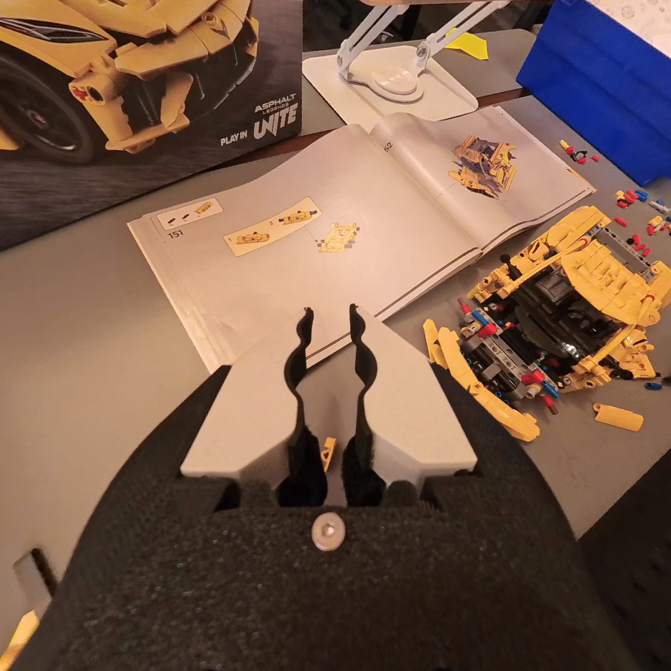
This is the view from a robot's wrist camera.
Between the spot at (2, 497) and the spot at (664, 189), the nearer to the camera turns out to be the spot at (2, 497).
Between the spot at (133, 110) and the spot at (594, 211), the distance is 417 mm.
Looking through the camera, the spot at (594, 211) is about 282 mm away.
distance from the spot at (113, 297) to the spot at (2, 363) is roughly 76 mm
The z-distance from the camera to the spot at (133, 110) is 207 mm.
The z-distance from the camera to the spot at (113, 297) is 217 mm.
The spot at (2, 363) sits 188 mm from the camera.
In camera coordinates, the spot at (93, 74) has a depth of 182 mm.
